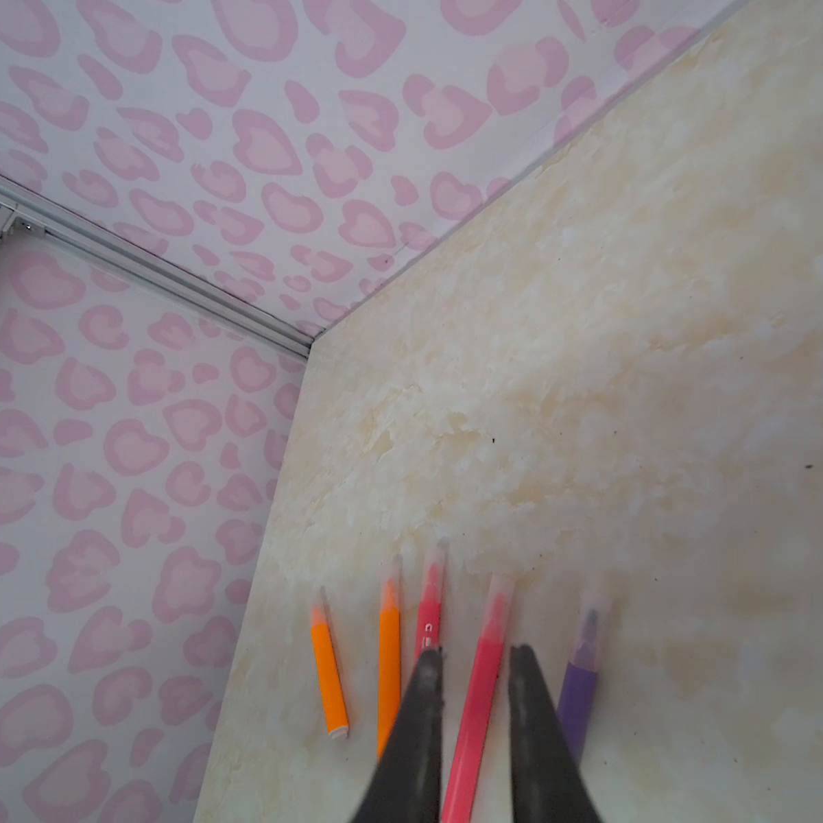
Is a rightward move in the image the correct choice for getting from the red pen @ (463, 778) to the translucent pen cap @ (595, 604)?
Yes
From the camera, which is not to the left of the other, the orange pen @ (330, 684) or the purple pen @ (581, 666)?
The purple pen
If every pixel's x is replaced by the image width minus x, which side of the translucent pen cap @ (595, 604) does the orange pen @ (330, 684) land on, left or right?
Right
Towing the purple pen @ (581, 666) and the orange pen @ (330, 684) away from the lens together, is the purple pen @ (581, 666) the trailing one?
Yes
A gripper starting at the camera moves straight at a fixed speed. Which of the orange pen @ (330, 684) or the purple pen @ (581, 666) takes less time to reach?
The purple pen
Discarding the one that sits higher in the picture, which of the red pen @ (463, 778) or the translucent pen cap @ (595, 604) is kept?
The red pen
